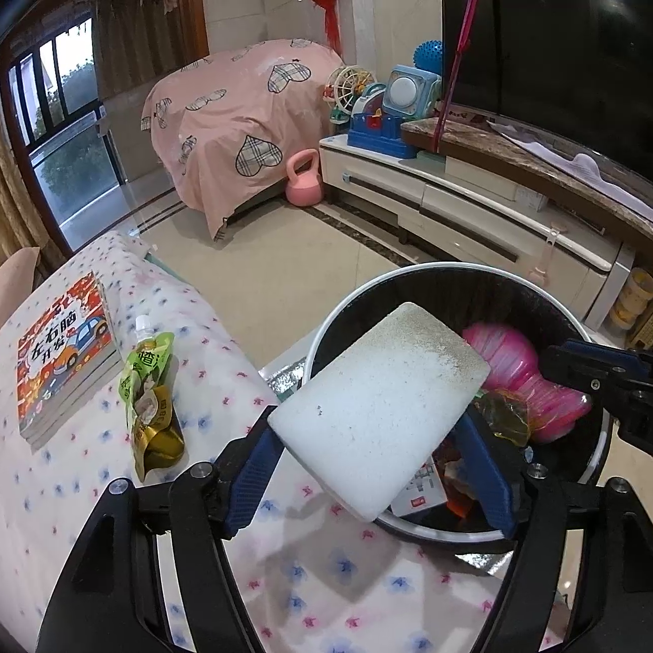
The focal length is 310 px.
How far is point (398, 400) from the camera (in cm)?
10.3
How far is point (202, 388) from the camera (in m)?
0.206
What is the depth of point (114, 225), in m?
1.643
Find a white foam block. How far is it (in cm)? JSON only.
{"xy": [372, 416], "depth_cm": 9.8}
